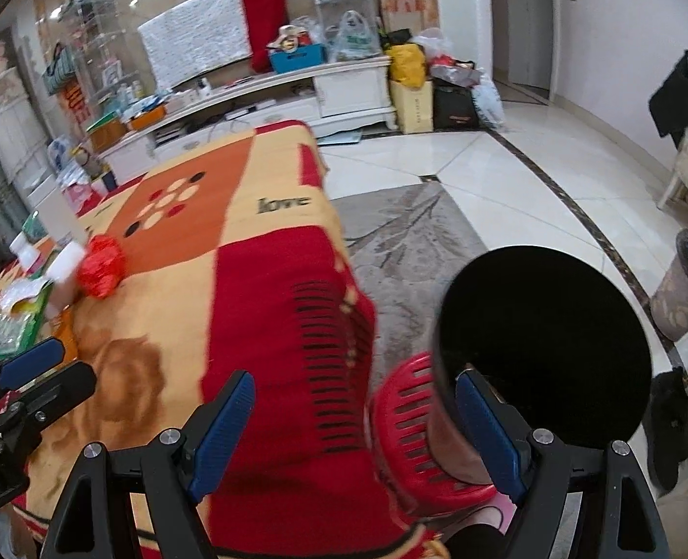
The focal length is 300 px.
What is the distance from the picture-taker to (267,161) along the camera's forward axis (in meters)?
0.400

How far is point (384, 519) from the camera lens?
11.8cm

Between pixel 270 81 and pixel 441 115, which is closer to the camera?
pixel 270 81

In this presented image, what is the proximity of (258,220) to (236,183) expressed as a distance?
4.57 inches

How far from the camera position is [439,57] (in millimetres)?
1361

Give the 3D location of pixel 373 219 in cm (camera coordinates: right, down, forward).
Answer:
(10.6, -21.7, 107.1)

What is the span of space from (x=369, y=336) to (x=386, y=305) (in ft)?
1.770

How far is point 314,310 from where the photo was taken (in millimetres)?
209

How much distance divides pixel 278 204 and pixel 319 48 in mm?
1522

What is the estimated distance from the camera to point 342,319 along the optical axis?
0.219 metres

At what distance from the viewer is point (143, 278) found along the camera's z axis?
268 mm

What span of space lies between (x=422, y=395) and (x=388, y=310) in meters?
0.393

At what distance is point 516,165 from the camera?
125.8 centimetres

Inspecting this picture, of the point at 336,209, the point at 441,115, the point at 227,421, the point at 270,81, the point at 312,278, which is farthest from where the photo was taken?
the point at 441,115

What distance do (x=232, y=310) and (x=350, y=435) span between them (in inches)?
5.06

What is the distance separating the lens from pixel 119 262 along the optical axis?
0.862 feet

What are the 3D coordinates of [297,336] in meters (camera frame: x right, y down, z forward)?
(-0.030, 0.037, 0.194)

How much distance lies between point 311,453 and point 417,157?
1.477 metres

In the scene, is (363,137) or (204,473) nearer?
(204,473)

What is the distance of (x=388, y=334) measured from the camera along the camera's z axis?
74.3 centimetres

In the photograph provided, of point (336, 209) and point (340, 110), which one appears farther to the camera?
point (340, 110)

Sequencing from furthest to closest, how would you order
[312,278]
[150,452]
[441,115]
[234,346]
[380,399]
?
1. [441,115]
2. [380,399]
3. [312,278]
4. [234,346]
5. [150,452]

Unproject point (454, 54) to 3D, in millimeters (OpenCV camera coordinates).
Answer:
(703, -1488, 1463)
